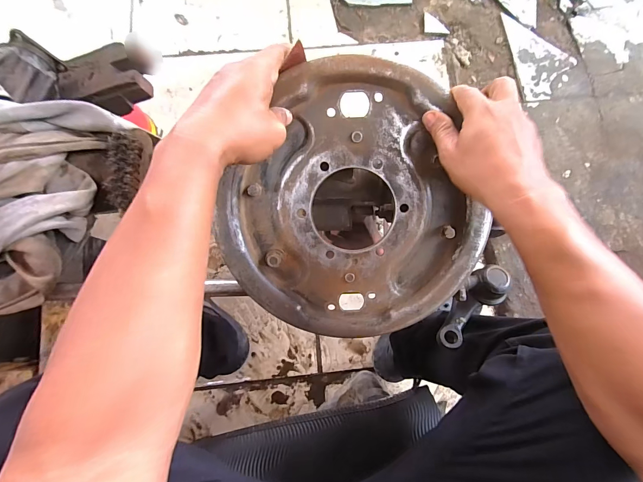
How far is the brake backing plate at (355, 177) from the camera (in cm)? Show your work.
Opposite edges: (353, 54), (353, 338)
True size ~ 31.5 cm
Apparent size = 338 - 54 = 284 px
Focal length ~ 330 px
Depth = focal length * true size / apparent size = 330 * 31.5 / 284 = 36.6 cm
